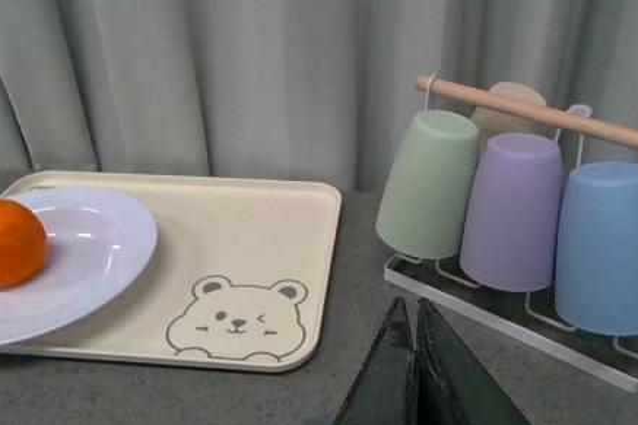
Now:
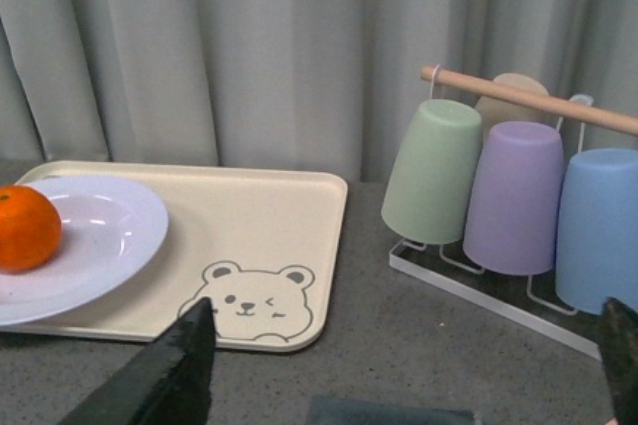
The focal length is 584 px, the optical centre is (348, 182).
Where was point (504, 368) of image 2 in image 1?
[502, 388]
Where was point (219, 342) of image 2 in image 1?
[209, 362]
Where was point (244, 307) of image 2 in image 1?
[235, 324]
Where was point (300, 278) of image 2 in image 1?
[292, 293]
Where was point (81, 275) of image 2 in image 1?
[67, 291]
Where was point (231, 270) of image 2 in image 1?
[222, 285]
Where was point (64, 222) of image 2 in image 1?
[50, 236]
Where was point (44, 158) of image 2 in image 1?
[31, 168]
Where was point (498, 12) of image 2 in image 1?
[494, 18]
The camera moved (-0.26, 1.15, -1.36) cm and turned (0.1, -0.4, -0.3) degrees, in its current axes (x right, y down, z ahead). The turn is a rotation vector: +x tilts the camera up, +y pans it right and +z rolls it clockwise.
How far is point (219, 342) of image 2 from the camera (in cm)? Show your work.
Same point in image 1: (209, 362)
Lens distortion: small
Without the rotation = (209, 362) rotated by (-0.1, 0.4, 0.3) degrees = (212, 362)
Shift in y = 362 - 342 = 20 px
Pixels from centre = 362 - 182 = 180 px
Depth = (focal length · move down - pixels from centre · move ahead) / shift = (584 · 1.15 - 180 · (-1.36)) / 20 = (671.6 - (-244.8)) / 20 = 916.4 / 20 = 45.8 cm
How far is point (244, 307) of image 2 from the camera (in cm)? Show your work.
Same point in image 1: (235, 324)
Lens distortion: small
Without the rotation = (235, 324) rotated by (-0.1, 0.4, 0.3) degrees = (238, 324)
Shift in y = 324 - 307 = 17 px
Pixels from centre = 324 - 182 = 142 px
Depth = (focal length · move down - pixels from centre · move ahead) / shift = (584 · 1.15 - 142 · (-1.36)) / 17 = (671.6 - (-193.12)) / 17 = 864.72 / 17 = 50.9 cm
